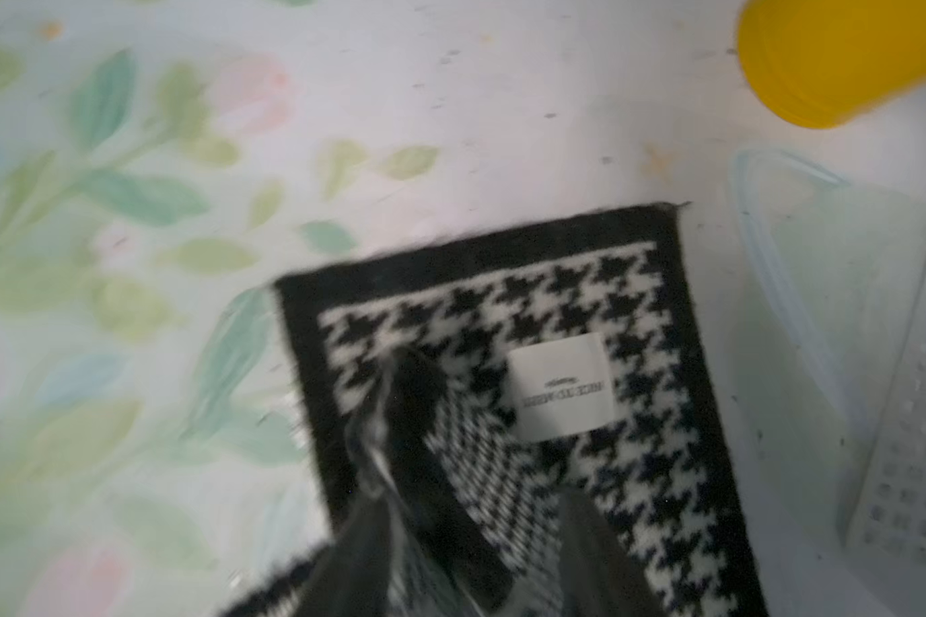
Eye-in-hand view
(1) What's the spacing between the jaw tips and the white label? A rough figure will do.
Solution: approx 13 centimetres
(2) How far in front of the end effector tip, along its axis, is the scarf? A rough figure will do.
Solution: Roughly 14 centimetres.
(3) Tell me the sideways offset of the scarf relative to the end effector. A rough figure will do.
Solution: For the scarf: 8 centimetres to the right.
